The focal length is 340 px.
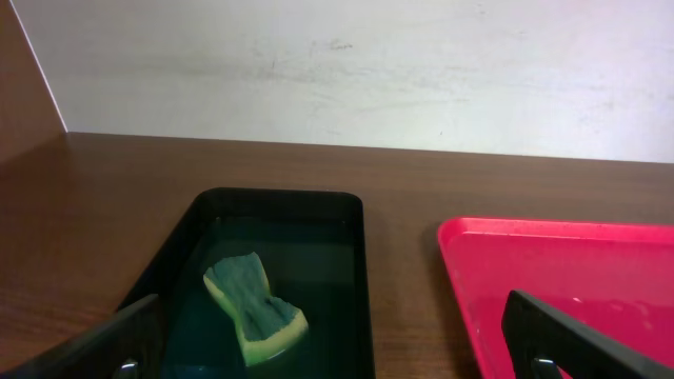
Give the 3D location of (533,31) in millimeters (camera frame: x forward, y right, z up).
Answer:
(514, 297, 242)

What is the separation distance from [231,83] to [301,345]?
0.47 meters

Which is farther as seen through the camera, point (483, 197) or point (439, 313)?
point (483, 197)

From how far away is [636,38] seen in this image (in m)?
0.51

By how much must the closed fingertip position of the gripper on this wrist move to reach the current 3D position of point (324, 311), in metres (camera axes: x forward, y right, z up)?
(0.207, -0.011, -0.073)

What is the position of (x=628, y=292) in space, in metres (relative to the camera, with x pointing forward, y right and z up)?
(0.331, 0.284, -0.099)

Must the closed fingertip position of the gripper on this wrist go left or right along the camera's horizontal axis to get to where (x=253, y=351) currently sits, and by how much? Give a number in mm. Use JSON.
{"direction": "left", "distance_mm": 61}

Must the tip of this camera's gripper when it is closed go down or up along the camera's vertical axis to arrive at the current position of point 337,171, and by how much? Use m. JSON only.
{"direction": "up", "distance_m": 0.064}

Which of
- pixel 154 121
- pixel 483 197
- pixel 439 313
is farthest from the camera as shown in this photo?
pixel 154 121

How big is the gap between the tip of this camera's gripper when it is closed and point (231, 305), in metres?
0.21

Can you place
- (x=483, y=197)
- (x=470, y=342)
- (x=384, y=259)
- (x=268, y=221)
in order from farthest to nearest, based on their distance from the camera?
(x=483, y=197), (x=268, y=221), (x=384, y=259), (x=470, y=342)

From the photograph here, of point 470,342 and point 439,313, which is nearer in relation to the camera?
point 470,342

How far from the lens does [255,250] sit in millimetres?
369

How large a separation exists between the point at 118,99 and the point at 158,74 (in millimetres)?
100

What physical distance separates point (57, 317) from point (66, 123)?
51.3 centimetres

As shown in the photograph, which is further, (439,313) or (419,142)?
(419,142)

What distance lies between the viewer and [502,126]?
593 mm

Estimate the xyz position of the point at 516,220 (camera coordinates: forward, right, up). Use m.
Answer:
(0.407, 0.213, -0.036)

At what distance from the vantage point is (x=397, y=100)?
58.2 cm

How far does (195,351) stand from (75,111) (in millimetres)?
598

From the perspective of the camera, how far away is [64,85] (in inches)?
24.05

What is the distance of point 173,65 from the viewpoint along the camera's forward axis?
1.898ft

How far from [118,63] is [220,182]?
0.30 m

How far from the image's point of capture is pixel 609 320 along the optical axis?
30.1 centimetres

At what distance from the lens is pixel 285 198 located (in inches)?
15.84

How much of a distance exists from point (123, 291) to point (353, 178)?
12.72 inches

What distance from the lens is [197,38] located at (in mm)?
553
